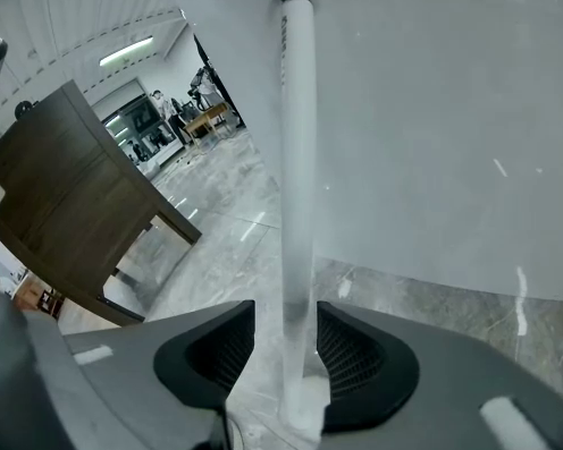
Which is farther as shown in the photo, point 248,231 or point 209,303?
point 248,231

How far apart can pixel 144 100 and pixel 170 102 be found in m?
1.013

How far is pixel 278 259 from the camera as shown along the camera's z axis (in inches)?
17.46

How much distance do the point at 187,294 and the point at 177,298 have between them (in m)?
0.049

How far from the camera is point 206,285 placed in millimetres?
489

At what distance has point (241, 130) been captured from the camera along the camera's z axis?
6.438ft

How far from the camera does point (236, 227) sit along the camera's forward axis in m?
0.611

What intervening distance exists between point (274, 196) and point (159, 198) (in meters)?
0.417

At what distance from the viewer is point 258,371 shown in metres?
0.281

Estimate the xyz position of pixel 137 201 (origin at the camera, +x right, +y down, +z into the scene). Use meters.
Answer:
(-0.473, -0.072, 0.468)

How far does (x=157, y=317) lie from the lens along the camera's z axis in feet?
1.561

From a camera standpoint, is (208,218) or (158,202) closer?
(158,202)

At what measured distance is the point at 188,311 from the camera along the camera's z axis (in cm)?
44.6

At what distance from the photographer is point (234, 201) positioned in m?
0.751

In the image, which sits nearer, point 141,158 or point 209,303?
point 209,303

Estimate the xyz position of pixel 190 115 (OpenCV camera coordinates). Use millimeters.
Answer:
(-2321, -2724, 3530)

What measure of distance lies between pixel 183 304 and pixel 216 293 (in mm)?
136
